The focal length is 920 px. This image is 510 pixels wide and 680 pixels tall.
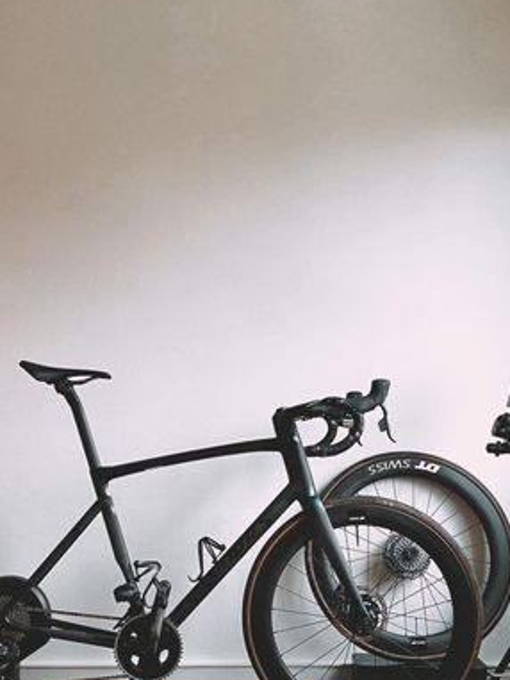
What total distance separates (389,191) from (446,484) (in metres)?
1.01

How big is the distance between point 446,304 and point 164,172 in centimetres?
107

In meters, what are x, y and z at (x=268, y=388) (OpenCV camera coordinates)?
(0.05, 0.17, 3.14)

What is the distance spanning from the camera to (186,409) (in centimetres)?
313

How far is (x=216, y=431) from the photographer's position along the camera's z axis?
3.13 m

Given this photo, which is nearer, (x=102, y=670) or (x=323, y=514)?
(x=323, y=514)

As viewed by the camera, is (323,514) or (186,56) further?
(186,56)

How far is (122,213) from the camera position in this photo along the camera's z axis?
3.19 metres

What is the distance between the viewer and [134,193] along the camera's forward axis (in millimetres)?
3200

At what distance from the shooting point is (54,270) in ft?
10.4

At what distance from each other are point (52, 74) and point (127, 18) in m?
0.32

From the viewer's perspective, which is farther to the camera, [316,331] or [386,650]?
[316,331]

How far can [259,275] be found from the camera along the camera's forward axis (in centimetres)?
318

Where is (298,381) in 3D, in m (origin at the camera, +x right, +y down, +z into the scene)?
(0.15, 0.14, 3.15)

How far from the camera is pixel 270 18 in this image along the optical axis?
327cm

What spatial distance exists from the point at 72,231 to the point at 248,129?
2.29ft

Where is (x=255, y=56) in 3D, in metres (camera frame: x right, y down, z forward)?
(0.00, -0.97, 3.25)

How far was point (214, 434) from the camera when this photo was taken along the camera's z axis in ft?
10.3

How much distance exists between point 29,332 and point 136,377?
402 mm

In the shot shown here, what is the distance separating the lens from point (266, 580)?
2.59m

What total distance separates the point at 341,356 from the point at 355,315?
5.9 inches
